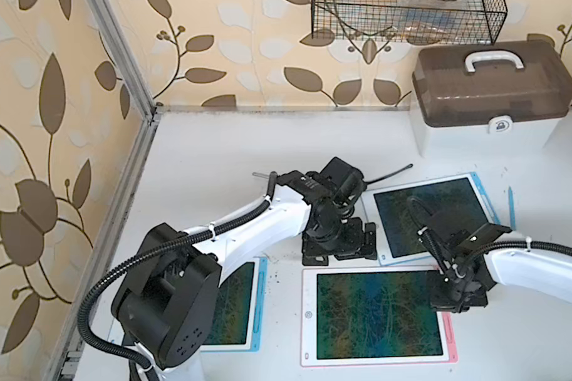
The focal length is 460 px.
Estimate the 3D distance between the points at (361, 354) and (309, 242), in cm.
23.0
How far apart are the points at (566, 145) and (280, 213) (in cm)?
84.5
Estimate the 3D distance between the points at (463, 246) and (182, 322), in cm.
39.7
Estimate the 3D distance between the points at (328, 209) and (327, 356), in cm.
34.4
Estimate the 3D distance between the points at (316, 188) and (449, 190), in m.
0.497
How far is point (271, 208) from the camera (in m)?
0.590
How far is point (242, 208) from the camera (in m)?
0.577
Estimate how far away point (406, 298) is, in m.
0.903
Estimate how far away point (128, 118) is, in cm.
118.5
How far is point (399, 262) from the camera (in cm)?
96.1
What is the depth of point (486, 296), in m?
0.809
